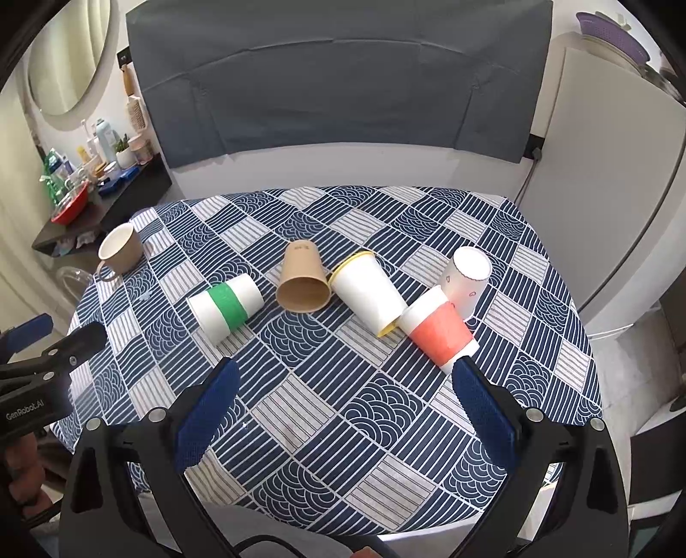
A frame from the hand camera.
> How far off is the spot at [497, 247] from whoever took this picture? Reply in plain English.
From the lens, the spot at [497, 247] is about 429 mm away.
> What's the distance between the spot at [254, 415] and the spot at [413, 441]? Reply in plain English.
The straight-line distance between the spot at [254, 415] and the spot at [413, 441] is 186 mm.
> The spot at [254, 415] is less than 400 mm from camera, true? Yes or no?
Yes
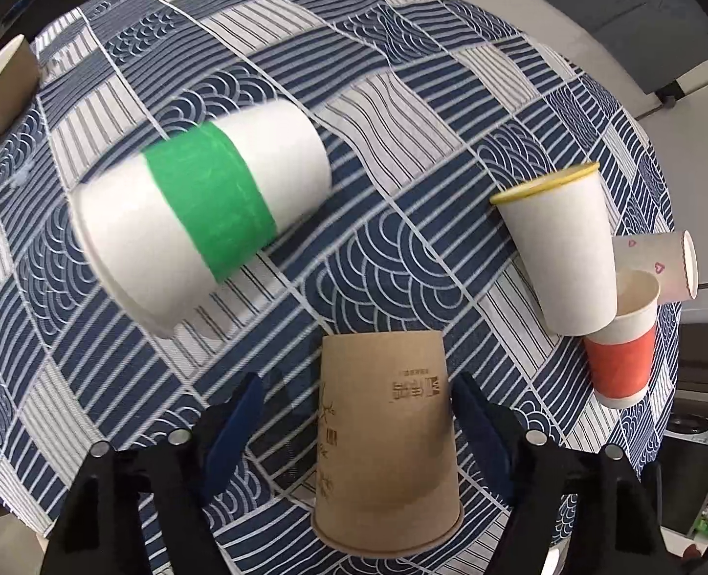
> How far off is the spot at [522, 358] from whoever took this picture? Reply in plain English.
From the lens, the spot at [522, 358] is about 169 mm away.
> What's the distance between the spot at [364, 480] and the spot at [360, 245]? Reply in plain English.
The straight-line distance between the spot at [364, 480] and the spot at [360, 245] is 109 mm.
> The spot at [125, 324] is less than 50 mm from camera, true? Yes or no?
No
